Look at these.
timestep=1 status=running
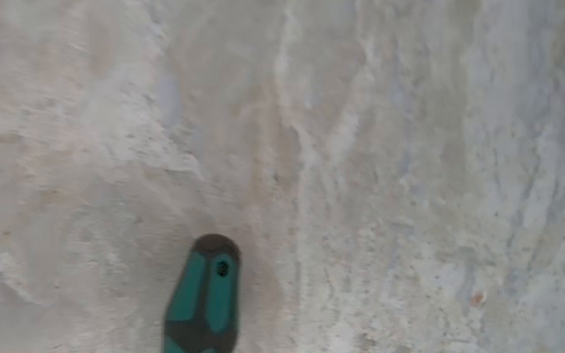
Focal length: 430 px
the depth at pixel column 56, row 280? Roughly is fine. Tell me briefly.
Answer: Estimated at 15 centimeters.
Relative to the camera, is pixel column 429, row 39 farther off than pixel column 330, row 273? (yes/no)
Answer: yes
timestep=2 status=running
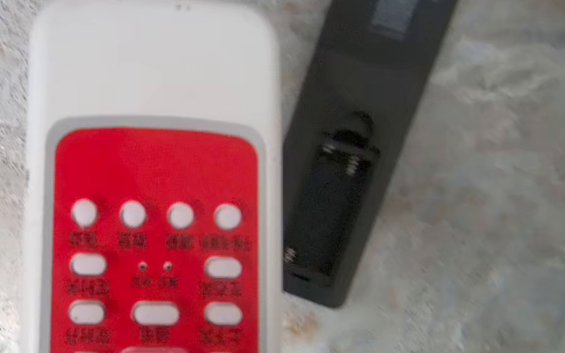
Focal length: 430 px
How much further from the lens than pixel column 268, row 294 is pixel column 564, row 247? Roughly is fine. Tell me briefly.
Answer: Something like 13 centimeters.
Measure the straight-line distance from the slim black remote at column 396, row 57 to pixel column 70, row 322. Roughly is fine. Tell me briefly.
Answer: I get 17 centimeters.
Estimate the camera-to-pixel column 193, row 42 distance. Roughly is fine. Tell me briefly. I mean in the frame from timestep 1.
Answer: About 18 centimeters.
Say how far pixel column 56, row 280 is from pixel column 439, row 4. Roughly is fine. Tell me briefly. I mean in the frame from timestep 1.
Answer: Best guess: 18 centimeters.
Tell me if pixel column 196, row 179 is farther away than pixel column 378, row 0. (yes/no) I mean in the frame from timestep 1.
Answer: no
